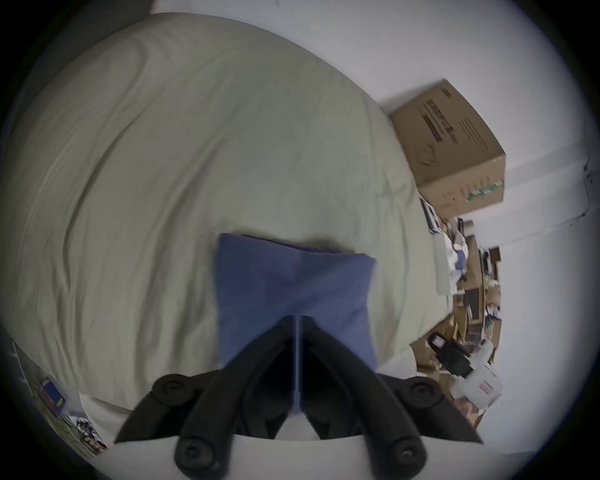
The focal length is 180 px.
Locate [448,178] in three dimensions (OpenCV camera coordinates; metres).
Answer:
(0.677, -0.282, 0.593)

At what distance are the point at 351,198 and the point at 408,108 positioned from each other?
102.3 centimetres

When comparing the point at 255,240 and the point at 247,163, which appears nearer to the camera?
the point at 255,240

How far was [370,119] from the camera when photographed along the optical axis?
57.9 cm

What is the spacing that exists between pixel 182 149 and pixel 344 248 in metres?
0.28

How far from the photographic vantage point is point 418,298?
0.45 metres

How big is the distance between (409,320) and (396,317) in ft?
0.28

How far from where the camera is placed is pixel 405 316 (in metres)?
0.38

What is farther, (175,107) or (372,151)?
(372,151)

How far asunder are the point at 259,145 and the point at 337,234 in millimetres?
187

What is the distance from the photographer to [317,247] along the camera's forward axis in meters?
0.26

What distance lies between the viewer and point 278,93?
0.29 metres

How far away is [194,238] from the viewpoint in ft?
0.54

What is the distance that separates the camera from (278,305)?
0.18m

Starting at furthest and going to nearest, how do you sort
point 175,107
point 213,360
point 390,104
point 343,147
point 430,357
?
point 430,357, point 390,104, point 343,147, point 175,107, point 213,360

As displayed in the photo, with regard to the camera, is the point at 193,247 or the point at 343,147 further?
the point at 343,147

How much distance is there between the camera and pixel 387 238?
15.12 inches

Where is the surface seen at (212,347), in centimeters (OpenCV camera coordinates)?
(-9.0, 11.0, 14.7)

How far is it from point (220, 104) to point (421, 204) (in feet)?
2.69

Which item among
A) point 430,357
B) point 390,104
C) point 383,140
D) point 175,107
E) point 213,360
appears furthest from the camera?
point 430,357

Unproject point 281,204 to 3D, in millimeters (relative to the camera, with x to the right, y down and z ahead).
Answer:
(-26, -50, 237)

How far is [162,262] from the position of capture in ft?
0.46

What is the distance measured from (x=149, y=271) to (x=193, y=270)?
0.152ft
